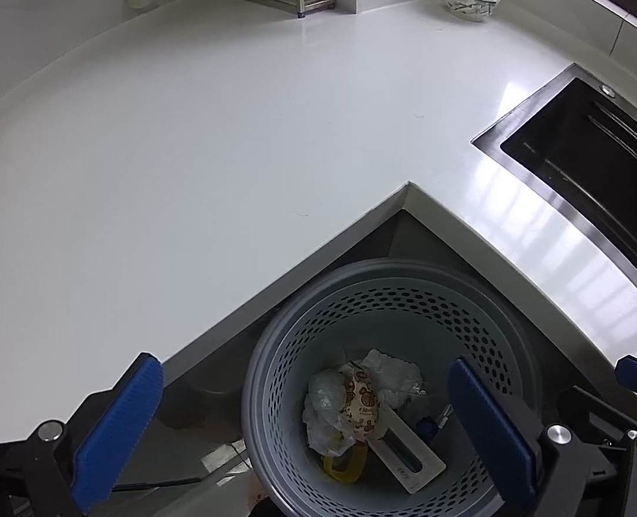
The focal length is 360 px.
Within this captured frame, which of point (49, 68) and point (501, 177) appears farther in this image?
point (49, 68)

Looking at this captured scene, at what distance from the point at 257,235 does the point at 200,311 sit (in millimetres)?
73

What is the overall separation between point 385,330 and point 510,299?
0.198 meters

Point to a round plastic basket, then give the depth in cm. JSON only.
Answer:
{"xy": [511, 327], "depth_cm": 29.4}

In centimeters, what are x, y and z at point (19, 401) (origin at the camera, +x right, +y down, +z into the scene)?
(-23.4, 11.4, 19.2)

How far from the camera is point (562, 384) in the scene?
10.93 inches

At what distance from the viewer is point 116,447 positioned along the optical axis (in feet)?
0.238

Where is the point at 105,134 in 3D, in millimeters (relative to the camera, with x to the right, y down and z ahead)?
(-249, -147, 350)

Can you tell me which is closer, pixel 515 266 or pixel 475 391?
pixel 475 391

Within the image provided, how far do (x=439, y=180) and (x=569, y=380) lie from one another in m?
0.234

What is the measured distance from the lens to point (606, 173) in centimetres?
49.5

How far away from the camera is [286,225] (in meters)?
0.274

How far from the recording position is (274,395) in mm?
325

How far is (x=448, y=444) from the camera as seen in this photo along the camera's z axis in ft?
1.263

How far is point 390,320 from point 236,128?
0.278 m

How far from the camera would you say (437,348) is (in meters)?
0.424

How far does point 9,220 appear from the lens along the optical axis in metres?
0.287

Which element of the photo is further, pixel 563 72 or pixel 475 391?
pixel 563 72
